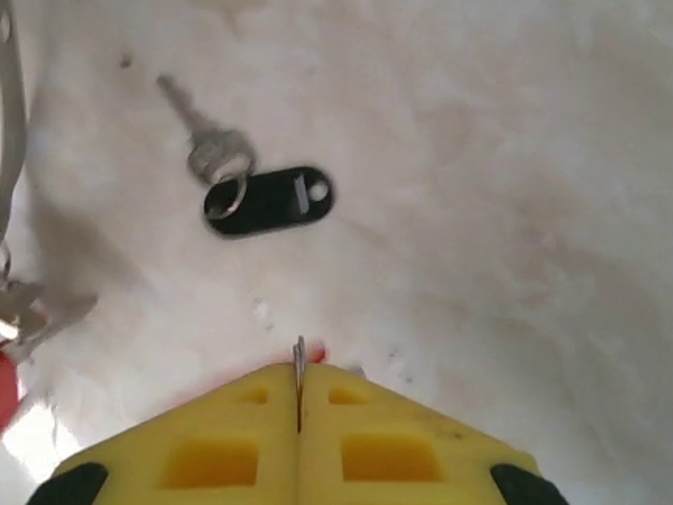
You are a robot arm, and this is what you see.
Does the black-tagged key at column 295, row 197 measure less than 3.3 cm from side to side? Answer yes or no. Yes
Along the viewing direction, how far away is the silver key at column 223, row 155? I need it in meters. Around 0.234 m
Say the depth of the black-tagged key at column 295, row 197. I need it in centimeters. Around 22.8 cm
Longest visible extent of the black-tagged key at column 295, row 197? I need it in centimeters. Around 4.9 cm
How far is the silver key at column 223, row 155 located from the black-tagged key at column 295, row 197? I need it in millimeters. Around 32 mm
